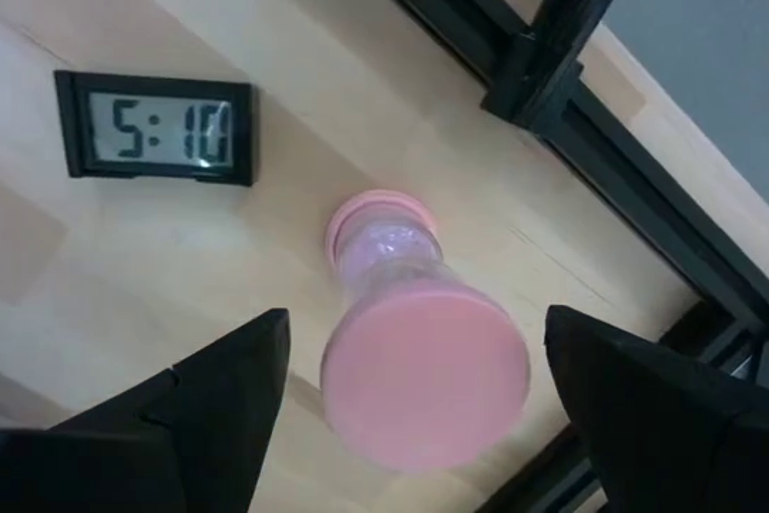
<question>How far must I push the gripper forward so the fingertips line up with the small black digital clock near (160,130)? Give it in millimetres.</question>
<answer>67 mm</answer>
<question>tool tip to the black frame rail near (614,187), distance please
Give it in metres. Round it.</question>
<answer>0.11 m</answer>
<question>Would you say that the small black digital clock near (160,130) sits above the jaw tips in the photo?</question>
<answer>yes</answer>
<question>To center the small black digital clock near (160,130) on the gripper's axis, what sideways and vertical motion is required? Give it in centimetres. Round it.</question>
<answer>left: 9 cm, up: 4 cm</answer>
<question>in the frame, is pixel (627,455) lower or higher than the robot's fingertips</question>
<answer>lower</answer>
